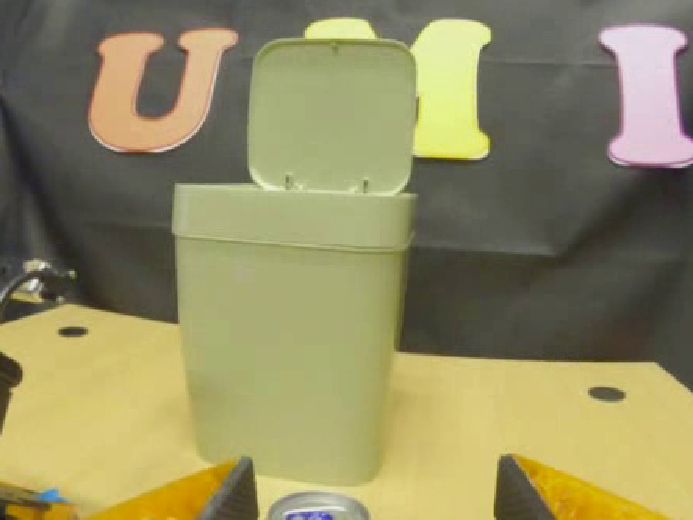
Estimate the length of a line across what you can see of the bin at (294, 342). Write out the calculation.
Actual size ≈ 19.2 cm
Opposite edges: (176, 258), (404, 262)
Size in the image = √((404 − 176)² + (262 − 258)²) = 228 px
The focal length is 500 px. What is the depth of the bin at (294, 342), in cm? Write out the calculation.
Depth = focal length × actual size ÷ size in the image = 500 × 19.2 ÷ 228 = 42.1 cm
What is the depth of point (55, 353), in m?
0.655
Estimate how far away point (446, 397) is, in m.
0.661
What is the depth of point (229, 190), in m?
0.384
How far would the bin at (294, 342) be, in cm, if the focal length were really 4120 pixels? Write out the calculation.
Depth = focal length × actual size ÷ size in the image = 4120 × 19.2 ÷ 228 = 346.9 cm
